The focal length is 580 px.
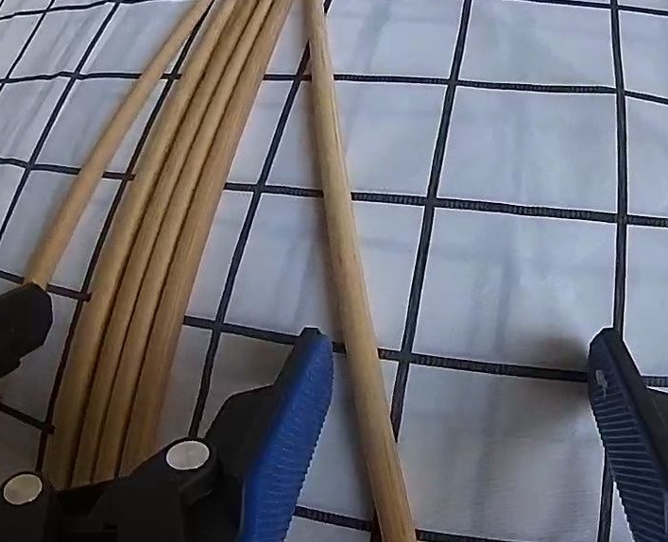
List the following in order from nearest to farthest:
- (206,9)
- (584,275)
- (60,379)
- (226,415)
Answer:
(226,415) → (584,275) → (60,379) → (206,9)

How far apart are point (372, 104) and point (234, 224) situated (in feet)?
0.17

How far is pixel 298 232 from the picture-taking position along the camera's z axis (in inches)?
5.79

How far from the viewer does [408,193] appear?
0.14 meters

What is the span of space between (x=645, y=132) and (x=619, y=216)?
27mm

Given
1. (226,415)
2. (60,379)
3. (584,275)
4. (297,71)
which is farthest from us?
(297,71)

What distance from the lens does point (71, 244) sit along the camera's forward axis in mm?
165

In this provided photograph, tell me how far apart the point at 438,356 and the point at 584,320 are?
3.3 cm

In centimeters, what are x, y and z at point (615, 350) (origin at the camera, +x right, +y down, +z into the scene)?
(5.2, 1.6, 10.0)

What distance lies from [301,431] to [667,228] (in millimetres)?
95

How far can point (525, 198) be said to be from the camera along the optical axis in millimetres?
134

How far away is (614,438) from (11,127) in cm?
21.8

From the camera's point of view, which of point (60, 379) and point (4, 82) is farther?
point (4, 82)

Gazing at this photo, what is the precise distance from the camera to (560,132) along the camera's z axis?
0.455 ft

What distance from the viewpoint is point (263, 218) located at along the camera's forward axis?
15.1cm

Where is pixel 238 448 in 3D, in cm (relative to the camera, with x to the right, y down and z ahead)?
(-1.6, 2.7, 8.7)

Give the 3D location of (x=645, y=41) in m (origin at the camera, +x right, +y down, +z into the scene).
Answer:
(0.091, -0.068, 0.144)

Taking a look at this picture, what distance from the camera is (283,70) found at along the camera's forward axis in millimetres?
171

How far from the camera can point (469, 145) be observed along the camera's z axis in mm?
144

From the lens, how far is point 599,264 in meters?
0.12

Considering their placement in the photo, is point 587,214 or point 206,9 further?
point 206,9

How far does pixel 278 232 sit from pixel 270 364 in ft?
0.11

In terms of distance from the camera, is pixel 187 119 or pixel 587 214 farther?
pixel 187 119
